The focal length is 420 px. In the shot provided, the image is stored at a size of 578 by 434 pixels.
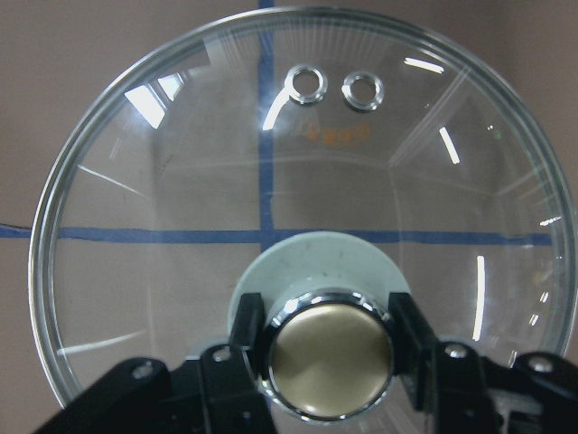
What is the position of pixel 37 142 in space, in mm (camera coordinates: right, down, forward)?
(-174, -49, 282)

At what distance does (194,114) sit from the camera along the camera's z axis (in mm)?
283

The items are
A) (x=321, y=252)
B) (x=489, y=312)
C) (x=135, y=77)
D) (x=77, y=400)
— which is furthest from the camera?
(x=489, y=312)

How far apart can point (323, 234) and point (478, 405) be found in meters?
0.075

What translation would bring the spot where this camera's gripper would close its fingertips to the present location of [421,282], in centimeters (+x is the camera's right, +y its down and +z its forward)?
(8.5, 1.3, 16.6)

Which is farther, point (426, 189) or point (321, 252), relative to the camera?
point (426, 189)

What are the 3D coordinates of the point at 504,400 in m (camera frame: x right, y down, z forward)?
(0.048, 0.043, 0.098)

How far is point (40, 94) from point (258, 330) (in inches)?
9.53

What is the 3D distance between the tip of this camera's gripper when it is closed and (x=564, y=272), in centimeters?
12.5

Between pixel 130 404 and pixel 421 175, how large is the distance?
0.256m

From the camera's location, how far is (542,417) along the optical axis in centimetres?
9.0

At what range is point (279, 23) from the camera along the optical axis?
18.3 centimetres

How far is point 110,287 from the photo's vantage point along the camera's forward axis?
1.028 ft

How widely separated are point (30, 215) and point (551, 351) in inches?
13.06

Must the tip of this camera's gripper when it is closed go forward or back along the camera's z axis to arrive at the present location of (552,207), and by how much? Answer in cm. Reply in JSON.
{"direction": "forward", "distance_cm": 3.9}

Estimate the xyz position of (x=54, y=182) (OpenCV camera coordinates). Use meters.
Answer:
(-0.098, -0.014, 0.171)

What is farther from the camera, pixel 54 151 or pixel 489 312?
pixel 489 312

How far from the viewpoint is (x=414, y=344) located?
116 millimetres

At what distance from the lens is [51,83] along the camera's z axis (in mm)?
273

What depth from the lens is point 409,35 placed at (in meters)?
0.195

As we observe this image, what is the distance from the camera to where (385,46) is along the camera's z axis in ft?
0.717

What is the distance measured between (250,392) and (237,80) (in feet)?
0.740

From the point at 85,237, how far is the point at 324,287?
235 mm

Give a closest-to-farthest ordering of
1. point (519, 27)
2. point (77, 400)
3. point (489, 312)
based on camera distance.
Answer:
point (77, 400), point (519, 27), point (489, 312)

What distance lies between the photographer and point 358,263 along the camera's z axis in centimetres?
14.4

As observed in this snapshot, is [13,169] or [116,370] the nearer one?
[116,370]

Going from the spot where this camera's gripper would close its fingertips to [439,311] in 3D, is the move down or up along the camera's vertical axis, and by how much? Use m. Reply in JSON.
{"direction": "down", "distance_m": 0.036}
